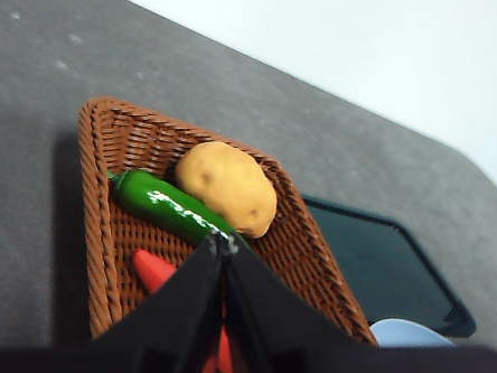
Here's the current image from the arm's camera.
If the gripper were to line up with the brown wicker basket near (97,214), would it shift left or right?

left

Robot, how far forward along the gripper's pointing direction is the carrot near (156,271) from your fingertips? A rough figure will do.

15 centimetres

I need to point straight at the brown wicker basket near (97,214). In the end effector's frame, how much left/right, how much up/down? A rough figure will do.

left by 7 centimetres, down by 7 centimetres

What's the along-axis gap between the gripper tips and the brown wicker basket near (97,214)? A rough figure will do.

14 centimetres

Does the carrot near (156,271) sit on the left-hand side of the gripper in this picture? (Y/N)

Y

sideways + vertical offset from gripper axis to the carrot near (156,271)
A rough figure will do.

left by 4 centimetres, down by 11 centimetres

